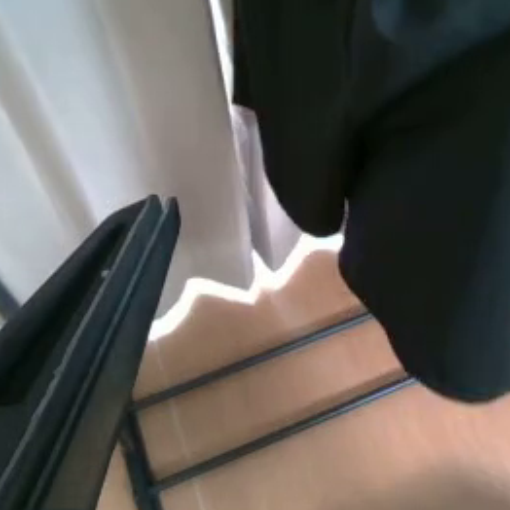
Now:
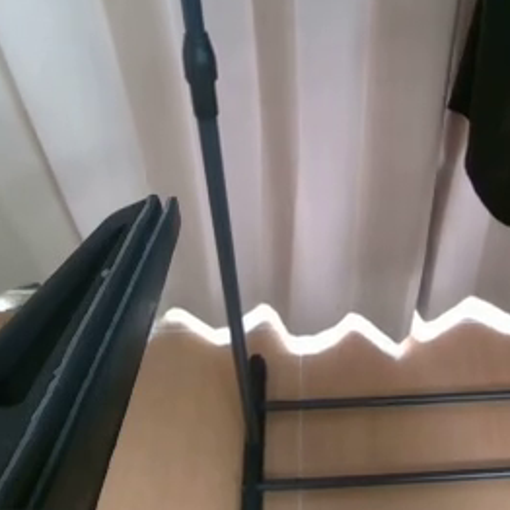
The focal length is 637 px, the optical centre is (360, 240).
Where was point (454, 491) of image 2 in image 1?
[336, 425]
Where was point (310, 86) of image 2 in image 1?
[62, 101]
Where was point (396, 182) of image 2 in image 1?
[194, 161]
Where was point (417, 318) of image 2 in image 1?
[259, 264]
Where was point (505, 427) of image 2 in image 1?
[367, 347]
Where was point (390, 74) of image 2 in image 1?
[150, 64]
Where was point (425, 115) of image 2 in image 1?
[203, 94]
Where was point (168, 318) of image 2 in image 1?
out of view
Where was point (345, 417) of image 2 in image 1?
[216, 388]
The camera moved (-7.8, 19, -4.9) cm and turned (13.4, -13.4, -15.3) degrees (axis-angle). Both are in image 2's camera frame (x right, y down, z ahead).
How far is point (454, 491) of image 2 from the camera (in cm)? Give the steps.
Match in image 1: (336, 425)
Lens distortion: small
Corrected for the turn = (336, 425) rotated by (-13.4, 13.4, 15.3) degrees = (415, 609)
Disparity in y = 609 - 491 = 118 px
Pixels from centre = 609 - 240 = 369 px
Depth = (focal length * move down - pixels from centre * move ahead) / disparity = (637 * 19 - 369 * (-4.9)) / 118 = (12103 - (-1808.1)) / 118 = 13911.1 / 118 = 117.9 cm
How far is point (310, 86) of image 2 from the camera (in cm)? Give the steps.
Match in image 1: (62, 101)
Lens distortion: small
Corrected for the turn = (62, 101) rotated by (-13.4, 13.4, 15.3) degrees = (257, 208)
Disparity in y = 208 - 86 = 122 px
Pixels from centre = 208 - 240 = -32 px
Depth = (focal length * move down - pixels from centre * move ahead) / disparity = (637 * 19 - (-32) * (-4.9)) / 122 = (12103 - 156.8) / 122 = 11946.2 / 122 = 97.9 cm
